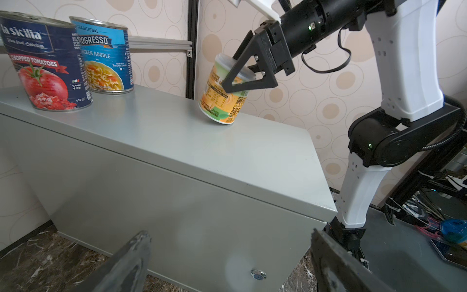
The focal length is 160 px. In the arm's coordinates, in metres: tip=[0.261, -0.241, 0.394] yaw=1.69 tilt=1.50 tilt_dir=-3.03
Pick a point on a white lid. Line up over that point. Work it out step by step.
White lid: pixel (226, 61)
Going straight down, the gripper lands at: (222, 273)
Offset right in the image: about -0.015 m, ignoring height (the point only appears right of the landing spot because of the viewpoint)
Offset up in the image: about 0.227 m
Image right, in the arm's axes = (cos(yaw), sin(yaw)) = (cos(1.69), sin(1.69)) = (-0.119, 0.993)
Image up, in the arm's axes = (-sin(yaw), cos(yaw)) = (-0.993, -0.119)
Move = offset right * image right + offset up * image up = -0.015 * (-0.119, 0.993) + 0.227 * (-0.993, -0.119) = (-0.224, -0.042) m
Goal = tip + move = (0.261, -0.241) + (-0.224, -0.042) = (0.037, -0.283) m
Distance to move = sqrt((-0.224)^2 + (-0.042)^2) = 0.228 m
Lined up to begin with (within 0.02 m)? 0.228 >= 0.02, so no
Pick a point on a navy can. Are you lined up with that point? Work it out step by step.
Navy can: pixel (103, 37)
Going straight down, the gripper lands at: (222, 273)
Offset right in the image: about -0.230 m
Offset up in the image: about 0.278 m
Image right, in the arm's axes = (cos(yaw), sin(yaw)) = (cos(1.69), sin(1.69)) = (-0.119, 0.993)
Image up, in the arm's axes = (-sin(yaw), cos(yaw)) = (-0.993, -0.119)
Move = offset right * image right + offset up * image up = -0.230 * (-0.119, 0.993) + 0.278 * (-0.993, -0.119) = (-0.249, -0.261) m
Goal = tip + move = (0.261, -0.241) + (-0.249, -0.261) = (0.012, -0.502) m
Distance to move = sqrt((-0.249)^2 + (-0.261)^2) = 0.361 m
Lined up (within 0.02 m)? 0.361 >= 0.02, so no
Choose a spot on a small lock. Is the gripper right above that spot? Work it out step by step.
Small lock: pixel (258, 274)
Going straight down, the gripper lands at: (222, 273)
Offset right in the image: about 0.078 m
Offset up in the image: about 0.075 m
Image right, in the arm's axes = (cos(yaw), sin(yaw)) = (cos(1.69), sin(1.69)) = (-0.119, 0.993)
Image up, in the arm's axes = (-sin(yaw), cos(yaw)) = (-0.993, -0.119)
Move = offset right * image right + offset up * image up = 0.078 * (-0.119, 0.993) + 0.075 * (-0.993, -0.119) = (-0.084, 0.069) m
Goal = tip + move = (0.261, -0.241) + (-0.084, 0.069) = (0.177, -0.172) m
Distance to move = sqrt((-0.084)^2 + 0.069^2) = 0.109 m
Lined up (within 0.02 m)? 0.109 >= 0.02, so no
